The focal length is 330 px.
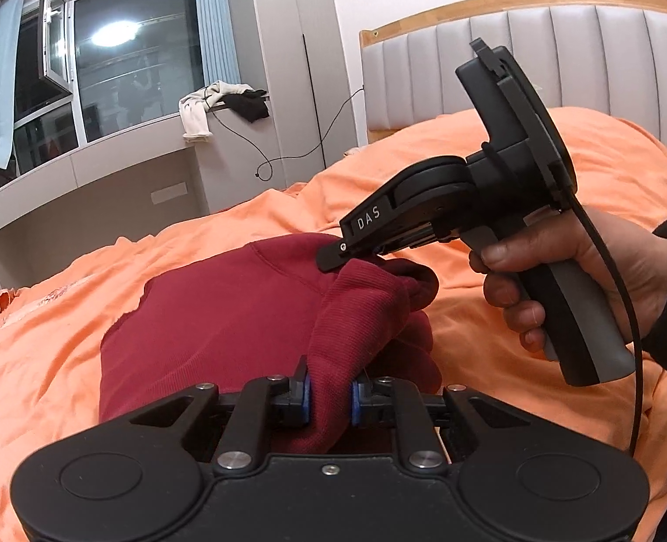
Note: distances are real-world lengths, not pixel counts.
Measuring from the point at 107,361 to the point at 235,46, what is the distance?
2310 mm

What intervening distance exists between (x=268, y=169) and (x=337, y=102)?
62.5 centimetres

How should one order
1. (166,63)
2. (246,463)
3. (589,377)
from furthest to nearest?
(166,63), (589,377), (246,463)

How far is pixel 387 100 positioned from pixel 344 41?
2.750 feet

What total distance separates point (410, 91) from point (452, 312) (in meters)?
1.222

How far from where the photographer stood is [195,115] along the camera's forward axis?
4.689 ft

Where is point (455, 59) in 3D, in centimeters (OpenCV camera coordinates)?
(43.4, -76.5, 93.6)

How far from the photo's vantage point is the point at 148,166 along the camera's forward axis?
1.848m

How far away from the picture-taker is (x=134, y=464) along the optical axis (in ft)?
0.172

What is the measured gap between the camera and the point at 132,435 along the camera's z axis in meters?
0.061

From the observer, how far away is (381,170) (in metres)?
0.552

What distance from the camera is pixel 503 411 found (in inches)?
3.10

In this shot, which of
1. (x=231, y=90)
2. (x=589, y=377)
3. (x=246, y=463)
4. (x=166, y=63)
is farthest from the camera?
(x=166, y=63)

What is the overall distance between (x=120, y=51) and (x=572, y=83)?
2.754 meters

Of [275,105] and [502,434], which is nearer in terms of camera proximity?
[502,434]

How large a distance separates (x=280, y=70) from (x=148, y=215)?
1.268 metres

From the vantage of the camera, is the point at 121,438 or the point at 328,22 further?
the point at 328,22

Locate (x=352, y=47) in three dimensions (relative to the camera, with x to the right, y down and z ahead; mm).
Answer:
(116, -1392, 1690)

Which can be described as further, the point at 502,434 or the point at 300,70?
the point at 300,70

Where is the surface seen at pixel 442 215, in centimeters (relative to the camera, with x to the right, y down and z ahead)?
(5.9, -3.0, 16.9)

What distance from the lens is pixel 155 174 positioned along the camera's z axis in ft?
6.222

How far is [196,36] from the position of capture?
6.414 ft

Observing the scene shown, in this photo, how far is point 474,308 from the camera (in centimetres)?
26.2
